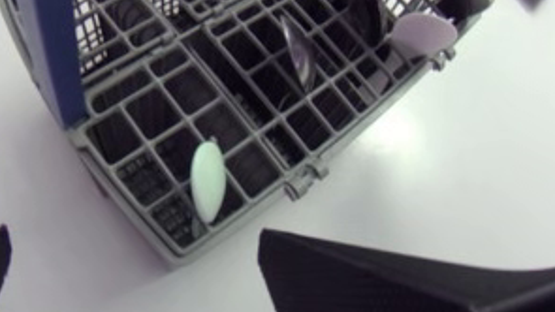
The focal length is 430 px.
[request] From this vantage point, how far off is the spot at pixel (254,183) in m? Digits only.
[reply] 0.157
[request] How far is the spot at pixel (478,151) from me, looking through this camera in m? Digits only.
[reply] 0.340
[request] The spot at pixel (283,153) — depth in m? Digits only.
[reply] 0.166
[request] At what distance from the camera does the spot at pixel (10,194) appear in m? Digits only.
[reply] 0.233
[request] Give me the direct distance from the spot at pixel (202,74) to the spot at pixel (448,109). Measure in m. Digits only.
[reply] 0.256
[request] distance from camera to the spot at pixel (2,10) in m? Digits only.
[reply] 0.149
